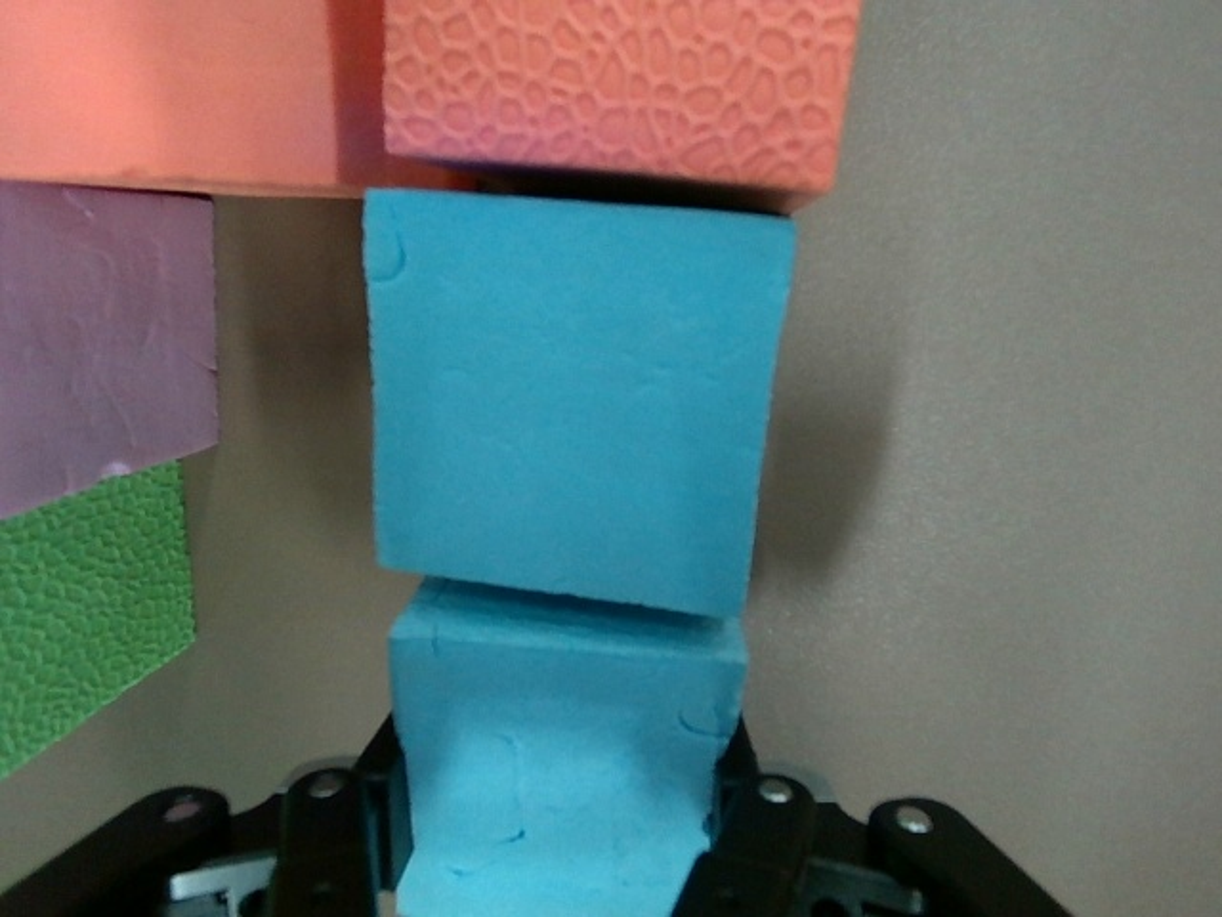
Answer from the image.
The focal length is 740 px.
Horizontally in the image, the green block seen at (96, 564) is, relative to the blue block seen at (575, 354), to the left.
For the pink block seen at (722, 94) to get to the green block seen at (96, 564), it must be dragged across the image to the left.
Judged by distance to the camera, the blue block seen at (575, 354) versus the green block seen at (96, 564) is closer.
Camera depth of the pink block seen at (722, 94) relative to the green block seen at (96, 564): closer.
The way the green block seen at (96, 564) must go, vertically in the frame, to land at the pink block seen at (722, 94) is up.
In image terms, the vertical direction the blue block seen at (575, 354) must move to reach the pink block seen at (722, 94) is up.
